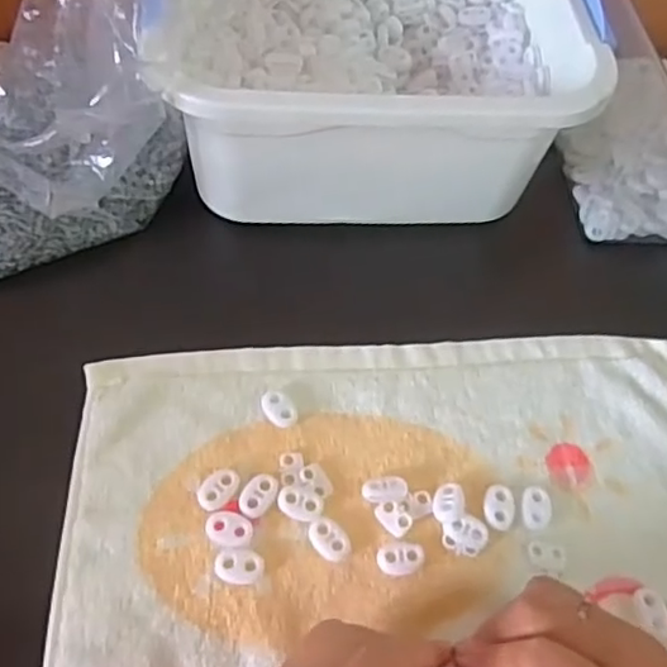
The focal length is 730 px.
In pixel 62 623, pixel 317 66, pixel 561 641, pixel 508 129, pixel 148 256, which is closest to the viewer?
pixel 561 641

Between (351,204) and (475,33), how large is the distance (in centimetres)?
15.6

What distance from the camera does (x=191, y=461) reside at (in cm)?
37.5

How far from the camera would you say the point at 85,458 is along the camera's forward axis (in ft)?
1.219

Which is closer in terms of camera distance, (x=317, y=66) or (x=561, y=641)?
(x=561, y=641)

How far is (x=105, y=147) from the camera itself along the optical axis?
0.370m

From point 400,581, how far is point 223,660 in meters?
0.086

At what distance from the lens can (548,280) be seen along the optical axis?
49.9 centimetres

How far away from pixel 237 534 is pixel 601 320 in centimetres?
28.2

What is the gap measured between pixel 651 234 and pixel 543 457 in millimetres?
179

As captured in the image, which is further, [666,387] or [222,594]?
[666,387]

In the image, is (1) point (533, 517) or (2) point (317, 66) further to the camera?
(2) point (317, 66)

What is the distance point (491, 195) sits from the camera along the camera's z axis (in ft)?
1.472

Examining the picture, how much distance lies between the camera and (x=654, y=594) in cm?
35.6

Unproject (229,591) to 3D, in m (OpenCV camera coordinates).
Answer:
(-0.047, 0.117, 0.346)

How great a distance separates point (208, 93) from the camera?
345 millimetres

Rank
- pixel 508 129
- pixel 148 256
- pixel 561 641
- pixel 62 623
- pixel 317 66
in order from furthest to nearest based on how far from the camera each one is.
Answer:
pixel 148 256, pixel 317 66, pixel 508 129, pixel 62 623, pixel 561 641

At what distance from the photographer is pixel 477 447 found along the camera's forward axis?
392 mm

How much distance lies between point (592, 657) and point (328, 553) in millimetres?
125

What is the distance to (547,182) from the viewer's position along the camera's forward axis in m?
0.486

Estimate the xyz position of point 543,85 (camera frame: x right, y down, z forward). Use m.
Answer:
(0.129, -0.153, 0.435)

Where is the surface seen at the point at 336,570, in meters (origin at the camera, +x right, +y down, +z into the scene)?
(0.001, 0.111, 0.356)

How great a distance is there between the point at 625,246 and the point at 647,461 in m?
0.154
